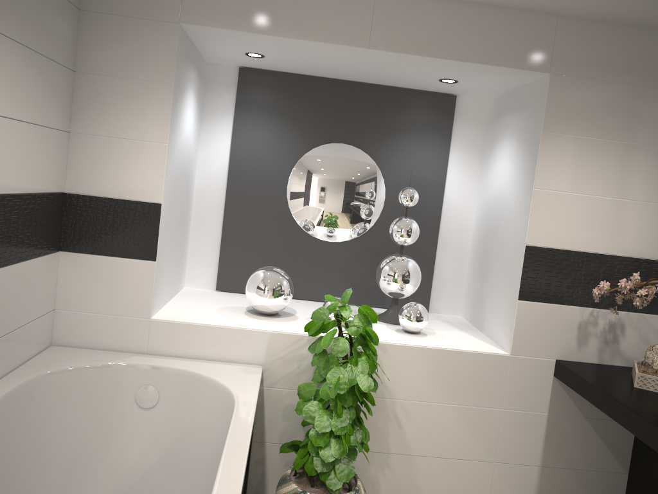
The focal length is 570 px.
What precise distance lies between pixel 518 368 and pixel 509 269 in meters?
0.51

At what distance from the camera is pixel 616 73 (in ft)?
9.14

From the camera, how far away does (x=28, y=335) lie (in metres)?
2.46

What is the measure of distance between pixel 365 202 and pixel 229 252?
0.90m

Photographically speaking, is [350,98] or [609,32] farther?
[350,98]

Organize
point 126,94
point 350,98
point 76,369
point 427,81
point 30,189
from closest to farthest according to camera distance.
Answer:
1. point 30,189
2. point 76,369
3. point 126,94
4. point 427,81
5. point 350,98

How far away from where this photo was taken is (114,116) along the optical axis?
266 cm

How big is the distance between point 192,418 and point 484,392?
143cm

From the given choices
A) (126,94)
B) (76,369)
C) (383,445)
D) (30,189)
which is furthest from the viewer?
(383,445)

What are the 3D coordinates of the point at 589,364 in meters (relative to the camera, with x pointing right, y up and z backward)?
(1.31, -0.68, -2.86)

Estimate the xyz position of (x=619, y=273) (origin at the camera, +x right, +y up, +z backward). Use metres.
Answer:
(1.46, -0.23, -2.86)

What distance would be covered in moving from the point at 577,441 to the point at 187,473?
1.94m

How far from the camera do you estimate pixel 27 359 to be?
2477mm

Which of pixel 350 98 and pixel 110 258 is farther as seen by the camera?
pixel 350 98

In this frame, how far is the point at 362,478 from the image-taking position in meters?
2.86

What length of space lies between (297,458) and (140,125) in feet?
5.53

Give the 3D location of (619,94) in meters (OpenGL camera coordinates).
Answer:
(1.42, 0.66, -2.79)

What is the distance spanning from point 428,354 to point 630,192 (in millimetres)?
1287

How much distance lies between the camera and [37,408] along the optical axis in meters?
2.32

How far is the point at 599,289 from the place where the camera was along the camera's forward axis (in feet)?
8.97

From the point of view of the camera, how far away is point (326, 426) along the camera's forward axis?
2445 millimetres

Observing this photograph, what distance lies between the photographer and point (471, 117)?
3.61 meters

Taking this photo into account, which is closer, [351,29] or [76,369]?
[76,369]
